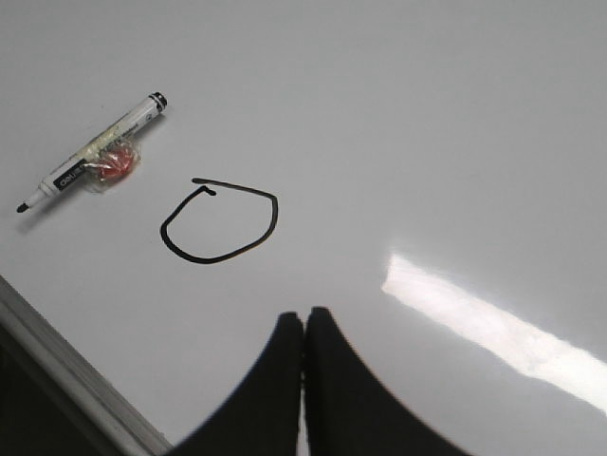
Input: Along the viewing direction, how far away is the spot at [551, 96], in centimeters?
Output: 38.7 centimeters.
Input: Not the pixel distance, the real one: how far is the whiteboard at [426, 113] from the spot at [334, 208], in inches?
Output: 4.6 inches.
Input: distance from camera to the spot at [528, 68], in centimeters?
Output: 40.1 centimeters.
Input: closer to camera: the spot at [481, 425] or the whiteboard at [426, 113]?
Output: The spot at [481, 425].
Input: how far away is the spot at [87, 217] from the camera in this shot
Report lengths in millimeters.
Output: 360 millimeters.
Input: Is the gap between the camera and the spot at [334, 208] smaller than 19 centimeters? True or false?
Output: False.
